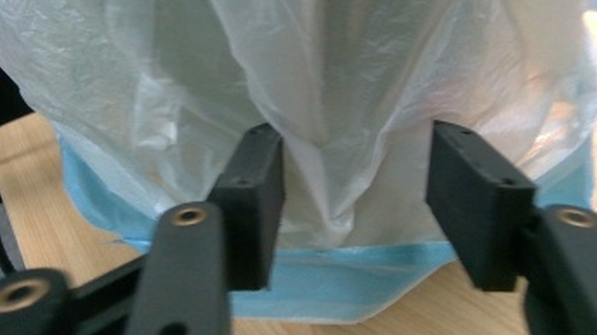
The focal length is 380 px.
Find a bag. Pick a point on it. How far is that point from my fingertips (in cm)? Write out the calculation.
Where the fingertips would meet: pixel (353, 151), depth ~ 11.2 cm
Bag: pixel (339, 164), depth ~ 9.6 cm
Ahead = object depth - fingertip depth = 9.6 - 11.2 = -1.6 cm
Right of the fingertips ~ -0.5 cm
Down from the fingertips ~ 0.2 cm
Total distance = sqrt(ahead**2 + right**2 + down**2) = sqrt((-1.6)**2 + (-0.5)**2 + 0.2**2) = 1.7 cm
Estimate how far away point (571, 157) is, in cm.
12.4
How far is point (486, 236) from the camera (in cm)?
7.2
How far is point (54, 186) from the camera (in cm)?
31.2
